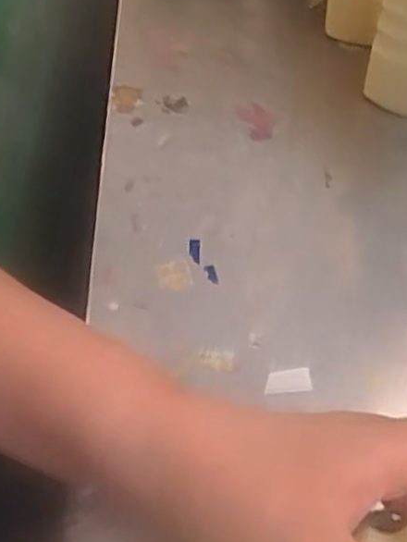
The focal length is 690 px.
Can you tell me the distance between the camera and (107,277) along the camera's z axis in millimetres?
472

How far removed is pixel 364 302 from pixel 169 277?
5.18 inches

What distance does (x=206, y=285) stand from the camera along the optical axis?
0.46 meters

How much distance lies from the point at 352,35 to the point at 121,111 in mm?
211

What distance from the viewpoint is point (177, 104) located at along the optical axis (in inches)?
21.58

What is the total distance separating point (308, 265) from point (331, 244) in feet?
0.08

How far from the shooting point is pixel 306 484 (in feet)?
0.81

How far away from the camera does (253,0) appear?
1.999ft

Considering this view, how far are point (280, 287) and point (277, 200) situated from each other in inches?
2.92

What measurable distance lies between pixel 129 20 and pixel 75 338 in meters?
0.37

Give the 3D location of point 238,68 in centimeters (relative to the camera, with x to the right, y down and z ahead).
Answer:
(3.0, -17.3, 56.7)

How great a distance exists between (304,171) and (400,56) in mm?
118

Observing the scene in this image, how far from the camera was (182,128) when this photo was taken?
0.54 m

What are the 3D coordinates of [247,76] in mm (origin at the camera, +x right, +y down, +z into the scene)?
(38, -166, 566)

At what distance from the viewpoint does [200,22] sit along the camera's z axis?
592 mm

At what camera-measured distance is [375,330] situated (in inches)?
17.66

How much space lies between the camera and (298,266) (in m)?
0.47

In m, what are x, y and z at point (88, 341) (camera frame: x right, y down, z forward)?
(-0.050, 0.030, 0.314)
